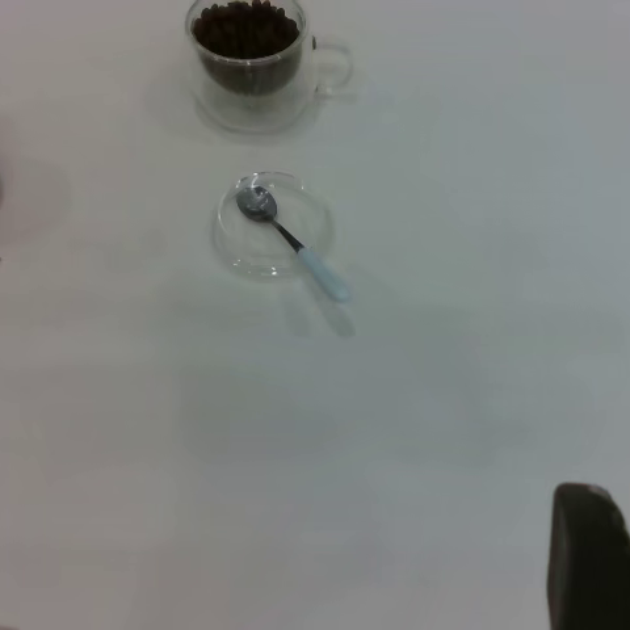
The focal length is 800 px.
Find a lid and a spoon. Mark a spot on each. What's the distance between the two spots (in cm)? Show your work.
Lid: pixel (250, 246), depth ≈ 56.1 cm
Spoon: pixel (259, 206), depth ≈ 57.5 cm
Difference in the image plane ≈ 3.0 cm
Depth difference = 57.5 - 56.1 = 1.4 cm
Straight-line distance = √(difference in the image plane² + depth difference²) = √(3.0² + 1.4²) = 3.3 cm
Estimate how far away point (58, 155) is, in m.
0.59
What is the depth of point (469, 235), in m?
0.58
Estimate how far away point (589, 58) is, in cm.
68.1
